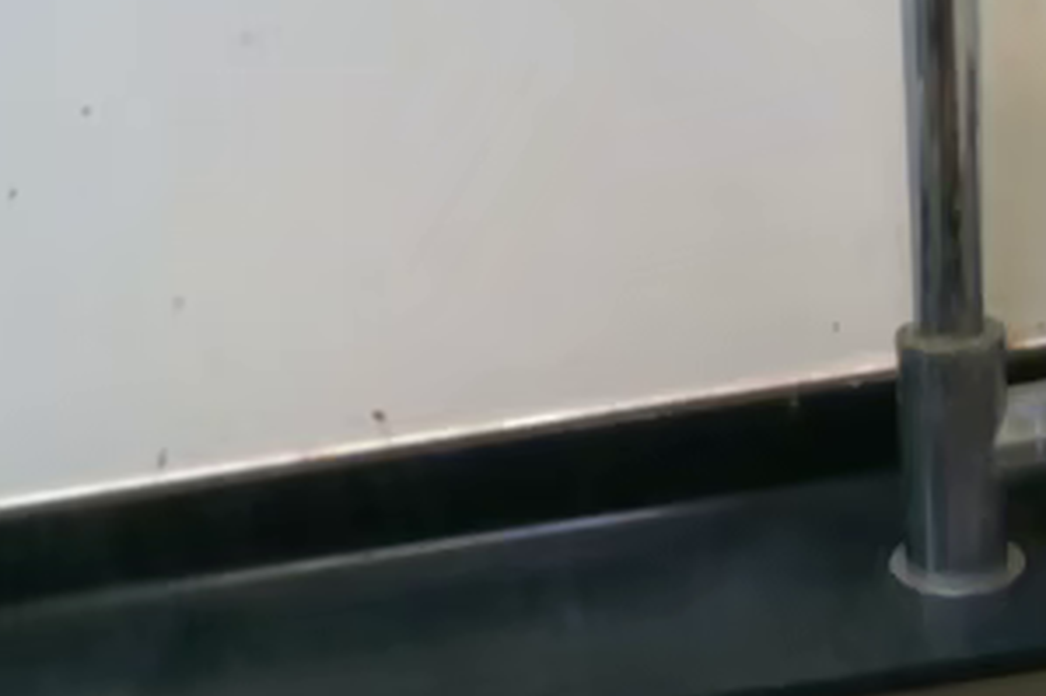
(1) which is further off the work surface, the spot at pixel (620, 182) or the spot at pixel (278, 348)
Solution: the spot at pixel (620, 182)
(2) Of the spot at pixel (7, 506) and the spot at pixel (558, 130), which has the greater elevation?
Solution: the spot at pixel (558, 130)
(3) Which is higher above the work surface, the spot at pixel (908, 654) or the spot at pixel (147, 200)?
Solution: the spot at pixel (147, 200)
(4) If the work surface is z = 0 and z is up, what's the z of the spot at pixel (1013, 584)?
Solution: 0.0 inches
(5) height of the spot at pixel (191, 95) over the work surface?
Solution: 8.0 inches
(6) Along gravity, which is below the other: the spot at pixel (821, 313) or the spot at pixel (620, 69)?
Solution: the spot at pixel (821, 313)
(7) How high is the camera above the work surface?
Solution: 9.7 inches
